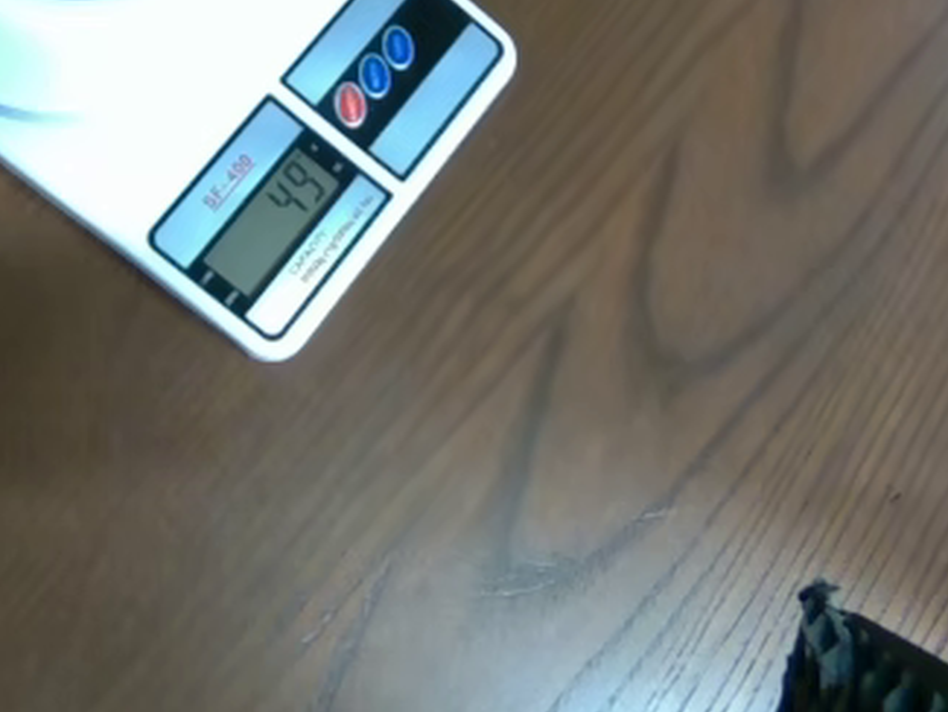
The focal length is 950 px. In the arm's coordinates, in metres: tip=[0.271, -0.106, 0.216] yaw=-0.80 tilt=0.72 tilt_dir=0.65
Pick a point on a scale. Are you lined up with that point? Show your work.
Scale: pixel (234, 109)
Spot straight below the gripper: (269, 600)
Error right in the image ≈ -0.018 m
Error up in the image ≈ 0.162 m
Image right, in the arm's axes = (cos(yaw), sin(yaw)) = (cos(-0.80), sin(-0.80)) = (0.697, -0.717)
Image up, in the arm's axes = (-sin(yaw), cos(yaw)) = (0.717, 0.697)
Move = error right · image right + error up · image up = -0.018 · (0.697, -0.717) + 0.162 · (0.717, 0.697) = (0.104, 0.126) m
Target = tip + move = (0.271, -0.106) + (0.104, 0.126) = (0.375, 0.020) m
Distance to move = √(0.104² + 0.126²) = 0.163 m
Lined up (within 0.02 m)? 0.163 ≥ 0.02, so no
